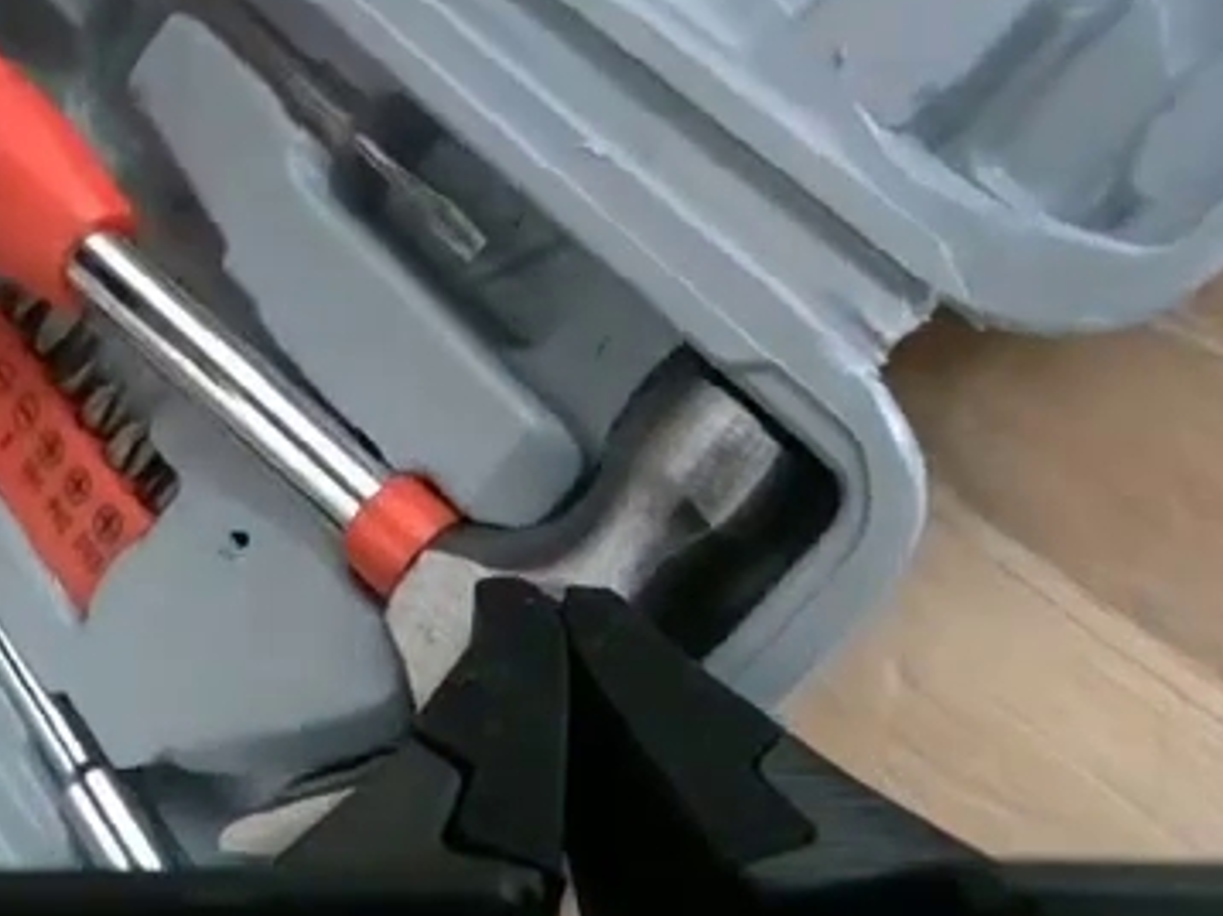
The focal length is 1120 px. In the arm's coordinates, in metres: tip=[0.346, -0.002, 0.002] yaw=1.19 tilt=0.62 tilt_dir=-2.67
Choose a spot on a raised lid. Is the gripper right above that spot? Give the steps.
Raised lid: pixel (1081, 46)
Going straight down, the gripper lands at: (626, 633)
Gap right in the image ~ 0.044 m
Gap up in the image ~ 0.054 m
Image right, in the arm's axes = (cos(yaw), sin(yaw)) = (cos(1.19), sin(1.19)) = (0.372, 0.928)
Image up, in the arm's axes = (-sin(yaw), cos(yaw)) = (-0.928, 0.372)
Move = gap right * image right + gap up * image up = 0.044 * (0.372, 0.928) + 0.054 * (-0.928, 0.372) = (-0.034, 0.061) m
Goal = tip + move = (0.346, -0.002) + (-0.034, 0.061) = (0.312, 0.059) m
Distance to move = sqrt((-0.034)**2 + 0.061**2) = 0.070 m
Lined up (within 0.02 m)? 0.070 >= 0.02, so no
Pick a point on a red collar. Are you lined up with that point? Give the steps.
Red collar: pixel (394, 538)
Going straight down, the gripper lands at: (626, 633)
Gap right in the image ~ -0.017 m
Gap up in the image ~ 0.010 m
Image right, in the arm's axes = (cos(yaw), sin(yaw)) = (cos(1.19), sin(1.19)) = (0.372, 0.928)
Image up, in the arm's axes = (-sin(yaw), cos(yaw)) = (-0.928, 0.372)
Move = gap right * image right + gap up * image up = -0.017 * (0.372, 0.928) + 0.010 * (-0.928, 0.372) = (-0.016, -0.012) m
Goal = tip + move = (0.346, -0.002) + (-0.016, -0.012) = (0.330, -0.014) m
Distance to move = sqrt((-0.016)**2 + (-0.012)**2) = 0.02000 m
Lined up (within 0.02 m)? 0.02000 >= 0.02, so no
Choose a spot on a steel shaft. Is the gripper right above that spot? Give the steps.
Steel shaft: pixel (227, 384)
Going straight down, the gripper lands at: (626, 633)
Gap right in the image ~ -0.037 m
Gap up in the image ~ 0.026 m
Image right, in the arm's axes = (cos(yaw), sin(yaw)) = (cos(1.19), sin(1.19)) = (0.372, 0.928)
Image up, in the arm's axes = (-sin(yaw), cos(yaw)) = (-0.928, 0.372)
Move = gap right * image right + gap up * image up = -0.037 * (0.372, 0.928) + 0.026 * (-0.928, 0.372) = (-0.038, -0.025) m
Goal = tip + move = (0.346, -0.002) + (-0.038, -0.025) = (0.308, -0.027) m
Distance to move = sqrt((-0.038)**2 + (-0.025)**2) = 0.045 m
Lined up (within 0.02 m)? 0.045 >= 0.02, so no
